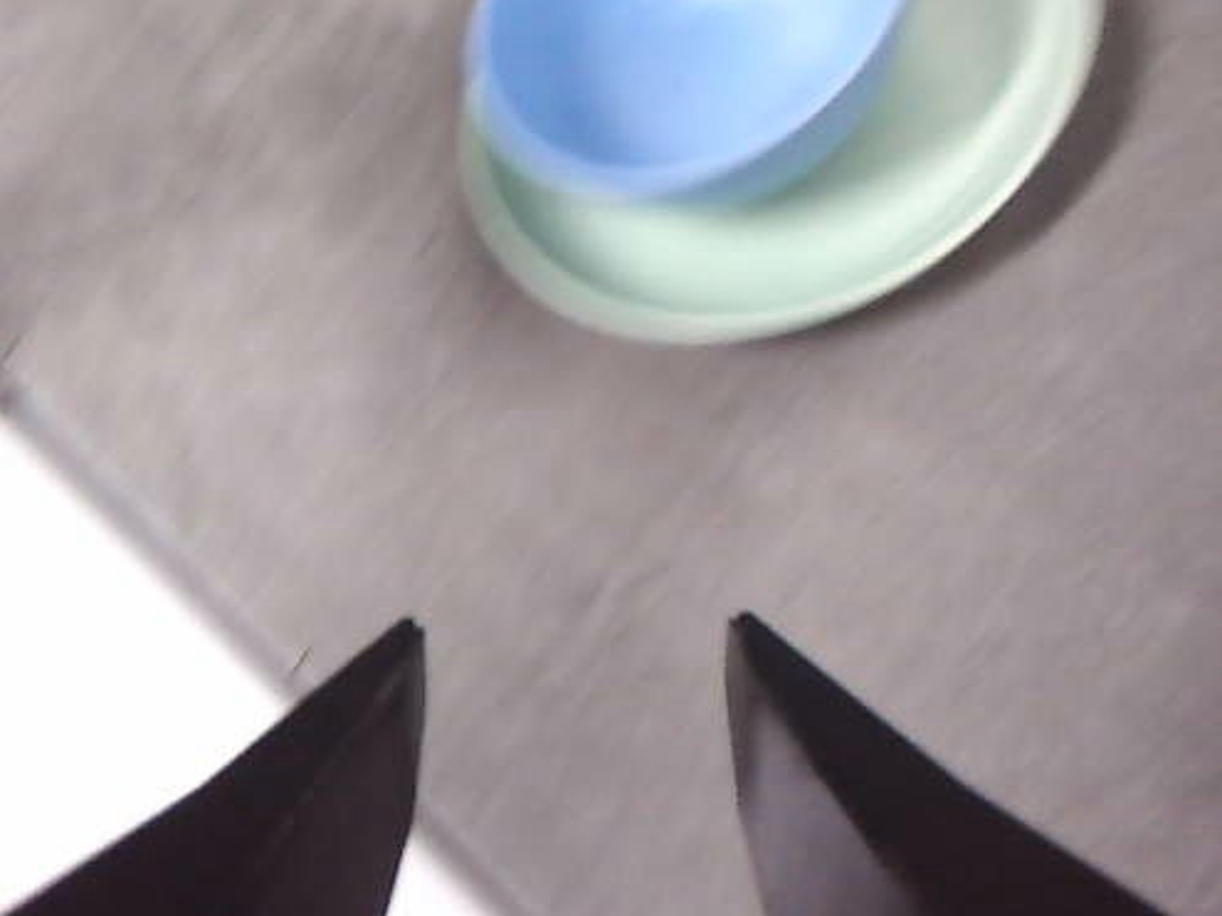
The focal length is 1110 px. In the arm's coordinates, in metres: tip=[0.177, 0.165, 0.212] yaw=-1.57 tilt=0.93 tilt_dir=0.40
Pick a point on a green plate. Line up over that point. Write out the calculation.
Green plate: at (998, 43)
Spot straight below the gripper: (919, 816)
Offset right in the picture: about 0.053 m
Offset up in the picture: about 0.217 m
Picture right, in the arm's axes = (cos(yaw), sin(yaw)) = (cos(-1.57), sin(-1.57)) = (0.001, -1.000)
Picture up, in the arm's axes = (-sin(yaw), cos(yaw)) = (1.000, 0.001)
Move = offset right * picture right + offset up * picture up = 0.053 * (0.001, -1.000) + 0.217 * (1.000, 0.001) = (0.217, -0.053) m
Target = tip + move = (0.177, 0.165) + (0.217, -0.053) = (0.394, 0.112) m
Distance to move = sqrt(0.217^2 + (-0.053)^2) = 0.223 m
Lined up already (within 0.02 m)? 0.223 >= 0.02, so no
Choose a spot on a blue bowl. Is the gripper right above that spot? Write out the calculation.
Blue bowl: at (680, 33)
Spot straight below the gripper: (919, 816)
Offset right in the picture: about -0.046 m
Offset up in the picture: about 0.256 m
Picture right, in the arm's axes = (cos(yaw), sin(yaw)) = (cos(-1.57), sin(-1.57)) = (0.001, -1.000)
Picture up, in the arm's axes = (-sin(yaw), cos(yaw)) = (1.000, 0.001)
Move = offset right * picture right + offset up * picture up = -0.046 * (0.001, -1.000) + 0.256 * (1.000, 0.001) = (0.256, 0.046) m
Target = tip + move = (0.177, 0.165) + (0.256, 0.046) = (0.433, 0.211) m
Distance to move = sqrt(0.256^2 + 0.046^2) = 0.260 m
Lined up (within 0.02 m)? 0.260 >= 0.02, so no
